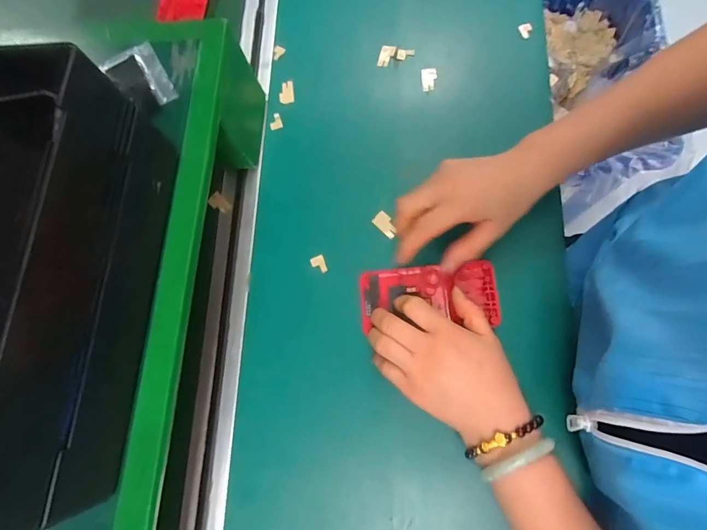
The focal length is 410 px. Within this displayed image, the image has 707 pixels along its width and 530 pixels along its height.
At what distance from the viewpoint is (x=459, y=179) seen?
1.085 ft

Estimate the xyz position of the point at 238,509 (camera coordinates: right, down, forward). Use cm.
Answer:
(-10.9, 23.1, 39.1)

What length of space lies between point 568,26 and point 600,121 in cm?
50.4

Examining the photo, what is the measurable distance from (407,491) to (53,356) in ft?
1.167

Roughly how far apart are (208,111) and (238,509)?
1.176 ft

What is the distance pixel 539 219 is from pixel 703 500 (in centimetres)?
23.9

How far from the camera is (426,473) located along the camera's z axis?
0.460 metres

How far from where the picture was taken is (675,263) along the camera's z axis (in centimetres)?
23.3

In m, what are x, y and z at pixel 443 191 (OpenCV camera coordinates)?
(0.073, -0.060, 0.333)

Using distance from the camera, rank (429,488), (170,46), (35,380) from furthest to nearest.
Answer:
(429,488) → (170,46) → (35,380)

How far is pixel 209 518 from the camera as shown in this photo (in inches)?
13.87

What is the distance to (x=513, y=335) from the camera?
363mm

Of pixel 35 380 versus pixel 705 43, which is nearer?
pixel 35 380

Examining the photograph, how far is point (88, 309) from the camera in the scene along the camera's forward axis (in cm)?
29.5

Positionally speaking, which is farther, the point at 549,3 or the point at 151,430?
the point at 549,3

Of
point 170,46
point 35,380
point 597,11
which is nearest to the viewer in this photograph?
point 35,380

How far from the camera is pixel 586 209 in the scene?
0.680m

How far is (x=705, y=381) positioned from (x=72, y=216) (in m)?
0.393

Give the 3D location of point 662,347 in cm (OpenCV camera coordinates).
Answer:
(16.9, 4.5, 22.3)

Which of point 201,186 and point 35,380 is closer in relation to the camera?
point 35,380

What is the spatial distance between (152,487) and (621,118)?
431 mm

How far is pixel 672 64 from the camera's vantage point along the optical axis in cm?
31.5

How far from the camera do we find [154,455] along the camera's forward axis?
0.913ft
